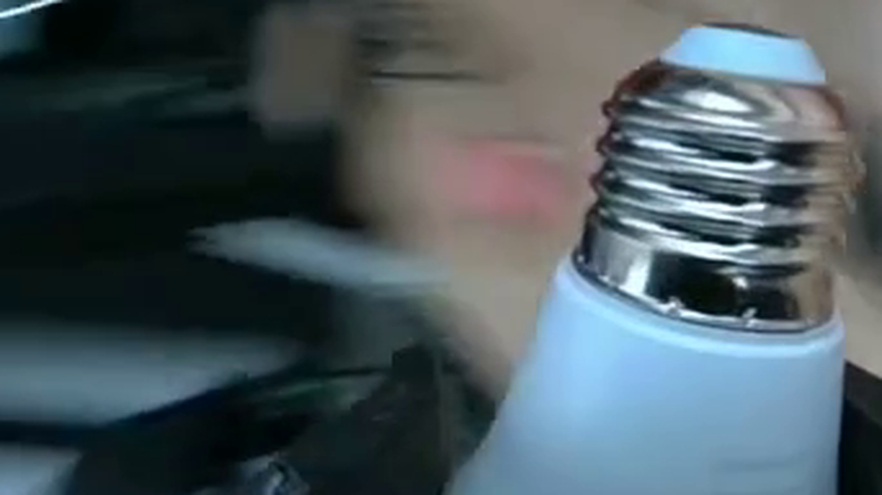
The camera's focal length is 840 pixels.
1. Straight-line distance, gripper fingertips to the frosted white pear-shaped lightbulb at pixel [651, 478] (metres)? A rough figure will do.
0.03 m
